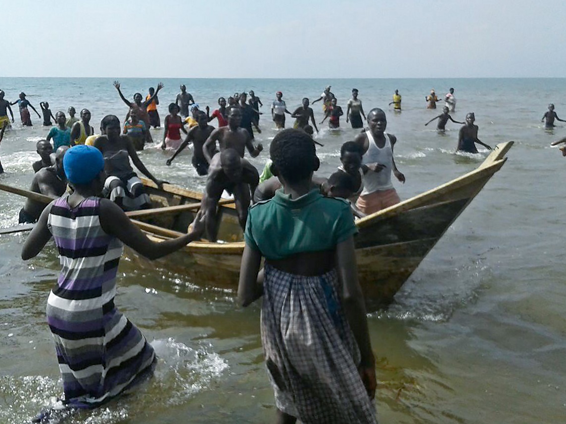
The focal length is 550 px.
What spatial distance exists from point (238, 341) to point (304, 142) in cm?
308

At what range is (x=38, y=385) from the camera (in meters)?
4.24

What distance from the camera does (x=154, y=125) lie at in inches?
870

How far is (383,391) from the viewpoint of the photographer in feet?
13.3

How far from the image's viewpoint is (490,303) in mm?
5715

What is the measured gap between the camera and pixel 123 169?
7485 mm

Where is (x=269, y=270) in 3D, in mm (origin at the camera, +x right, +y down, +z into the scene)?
(-59, 253, 2409)

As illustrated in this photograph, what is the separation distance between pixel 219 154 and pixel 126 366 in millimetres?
3369

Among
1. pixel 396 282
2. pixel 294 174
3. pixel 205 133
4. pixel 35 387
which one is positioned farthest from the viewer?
pixel 205 133

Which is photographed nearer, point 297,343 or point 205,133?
point 297,343

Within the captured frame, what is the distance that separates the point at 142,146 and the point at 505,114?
24.3 meters

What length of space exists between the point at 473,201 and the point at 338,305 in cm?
905

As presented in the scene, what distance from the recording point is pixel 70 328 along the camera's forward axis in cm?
310

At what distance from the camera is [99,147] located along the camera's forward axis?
7490 millimetres

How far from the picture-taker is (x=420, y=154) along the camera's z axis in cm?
1631

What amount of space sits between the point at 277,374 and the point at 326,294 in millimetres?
474

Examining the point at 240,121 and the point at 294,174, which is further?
the point at 240,121

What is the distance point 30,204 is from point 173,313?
2893mm

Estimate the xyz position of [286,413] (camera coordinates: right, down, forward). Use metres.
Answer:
(0.02, 0.94, 2.57)

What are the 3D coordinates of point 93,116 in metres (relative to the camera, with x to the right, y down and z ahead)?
(-10.77, -5.41, 31.71)

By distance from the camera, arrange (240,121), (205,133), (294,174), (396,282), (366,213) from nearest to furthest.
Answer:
1. (294,174)
2. (396,282)
3. (366,213)
4. (240,121)
5. (205,133)

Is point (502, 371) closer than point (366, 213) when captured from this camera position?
Yes

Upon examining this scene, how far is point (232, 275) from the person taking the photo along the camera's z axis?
5568mm
